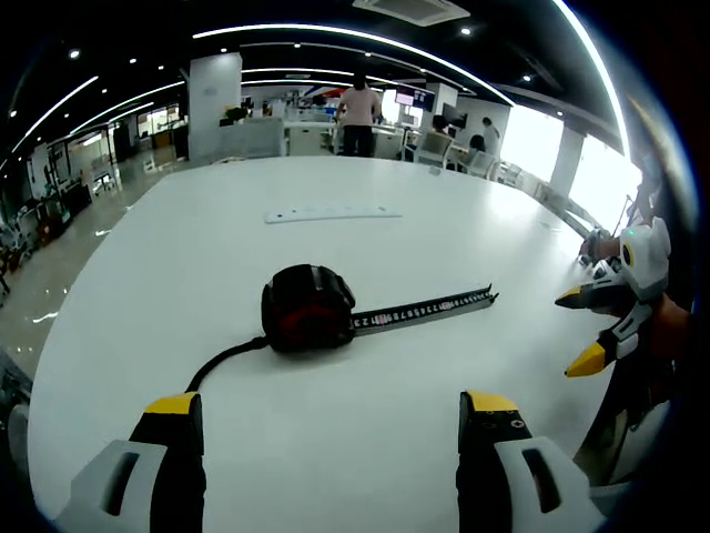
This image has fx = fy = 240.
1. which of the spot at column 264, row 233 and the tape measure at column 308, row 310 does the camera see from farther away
The spot at column 264, row 233
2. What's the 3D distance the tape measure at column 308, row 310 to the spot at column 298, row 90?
About 673.1 cm
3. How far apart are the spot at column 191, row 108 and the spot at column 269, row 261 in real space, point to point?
About 570.8 cm
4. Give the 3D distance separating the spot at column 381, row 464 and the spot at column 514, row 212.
About 102.4 cm
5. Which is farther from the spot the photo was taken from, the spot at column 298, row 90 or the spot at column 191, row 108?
The spot at column 298, row 90
